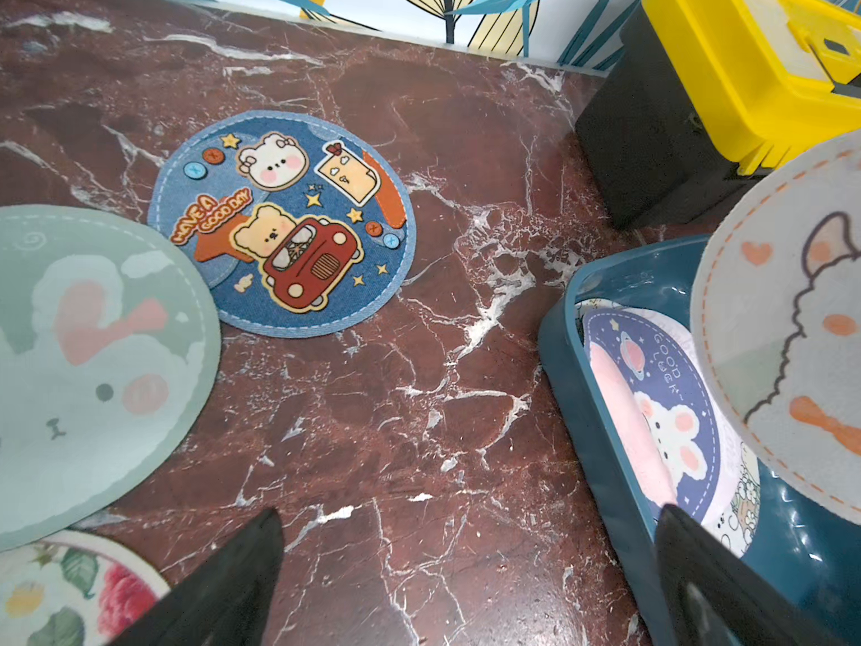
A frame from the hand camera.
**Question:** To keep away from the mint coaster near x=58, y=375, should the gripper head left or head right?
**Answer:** right

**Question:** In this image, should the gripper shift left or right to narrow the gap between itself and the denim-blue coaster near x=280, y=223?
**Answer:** left

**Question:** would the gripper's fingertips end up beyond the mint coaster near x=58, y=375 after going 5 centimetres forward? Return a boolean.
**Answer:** False

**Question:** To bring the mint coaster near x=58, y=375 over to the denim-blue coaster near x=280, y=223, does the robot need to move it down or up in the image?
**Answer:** up

